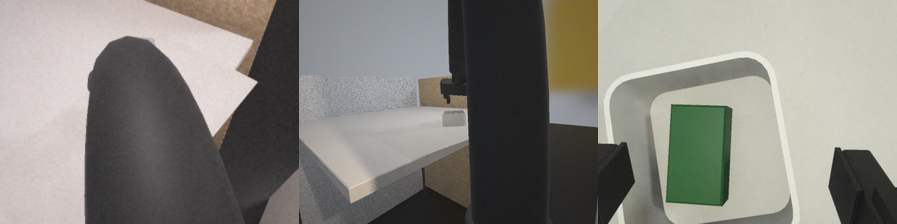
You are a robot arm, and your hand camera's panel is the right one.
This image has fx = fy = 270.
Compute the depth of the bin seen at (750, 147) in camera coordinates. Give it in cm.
19.6 cm.
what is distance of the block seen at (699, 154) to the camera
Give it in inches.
It's 6.9 in away.
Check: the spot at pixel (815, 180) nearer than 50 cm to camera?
yes
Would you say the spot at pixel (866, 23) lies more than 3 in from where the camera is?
yes
